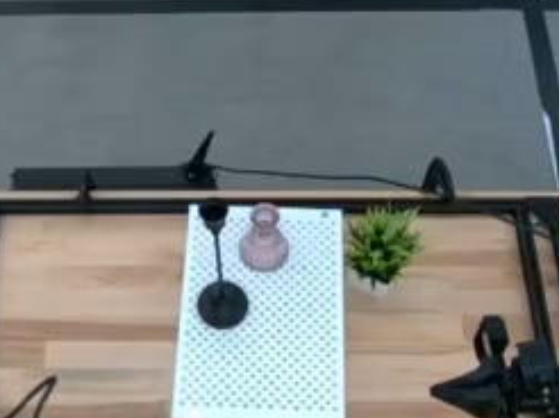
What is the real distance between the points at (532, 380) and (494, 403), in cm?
5.7
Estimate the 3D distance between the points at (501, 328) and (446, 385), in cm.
10.2
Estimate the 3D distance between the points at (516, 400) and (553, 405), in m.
0.044
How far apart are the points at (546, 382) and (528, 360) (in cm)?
3.2
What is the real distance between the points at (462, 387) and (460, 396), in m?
0.011
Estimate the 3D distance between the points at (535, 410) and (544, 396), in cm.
6.3
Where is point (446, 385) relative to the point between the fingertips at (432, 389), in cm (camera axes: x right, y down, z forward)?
1.5, -0.6, -0.5
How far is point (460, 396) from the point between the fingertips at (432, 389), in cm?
3.3
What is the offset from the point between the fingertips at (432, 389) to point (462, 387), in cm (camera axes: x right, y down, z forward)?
3.3, -0.4, -1.1
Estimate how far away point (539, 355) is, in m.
0.812
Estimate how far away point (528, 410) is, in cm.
86.0
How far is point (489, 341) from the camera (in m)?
0.914
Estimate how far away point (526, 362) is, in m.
0.813
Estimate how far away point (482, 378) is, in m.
0.869
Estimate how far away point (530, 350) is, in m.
0.819
